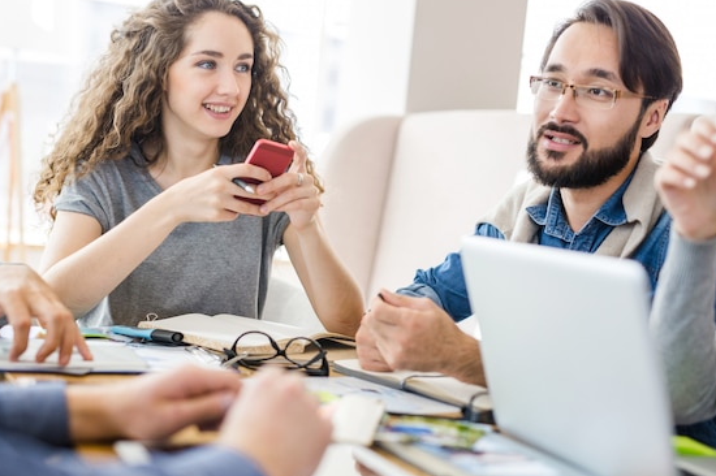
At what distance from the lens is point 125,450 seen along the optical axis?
0.85m

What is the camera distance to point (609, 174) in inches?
64.5

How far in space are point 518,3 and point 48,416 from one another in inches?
91.6

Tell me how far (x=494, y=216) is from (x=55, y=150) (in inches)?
36.5

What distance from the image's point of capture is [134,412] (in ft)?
2.85

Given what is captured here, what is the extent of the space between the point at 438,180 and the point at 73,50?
1.59m

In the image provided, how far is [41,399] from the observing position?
0.90 meters

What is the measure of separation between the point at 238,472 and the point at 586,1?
4.16 feet

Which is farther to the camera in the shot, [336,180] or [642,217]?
[336,180]

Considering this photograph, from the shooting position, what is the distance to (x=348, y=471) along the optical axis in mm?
859

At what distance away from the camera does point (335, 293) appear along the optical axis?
6.22ft

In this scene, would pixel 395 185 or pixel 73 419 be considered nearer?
pixel 73 419

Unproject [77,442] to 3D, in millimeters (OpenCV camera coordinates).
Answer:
(-259, 189, 891)

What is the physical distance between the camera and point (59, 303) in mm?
1238

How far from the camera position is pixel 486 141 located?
2.42 m

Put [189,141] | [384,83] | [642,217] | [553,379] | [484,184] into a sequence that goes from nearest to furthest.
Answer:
[553,379] → [642,217] → [189,141] → [484,184] → [384,83]

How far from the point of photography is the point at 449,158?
2.52 meters

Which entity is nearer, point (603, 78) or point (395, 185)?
point (603, 78)

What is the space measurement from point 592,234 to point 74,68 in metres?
2.66

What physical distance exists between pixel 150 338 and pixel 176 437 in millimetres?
566

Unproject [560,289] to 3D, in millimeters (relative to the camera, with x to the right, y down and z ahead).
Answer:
(171, 43, 822)

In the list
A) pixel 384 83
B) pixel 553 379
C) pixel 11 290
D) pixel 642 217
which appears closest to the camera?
pixel 553 379

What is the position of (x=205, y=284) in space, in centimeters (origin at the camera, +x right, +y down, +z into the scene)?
(-31, 9, 194)
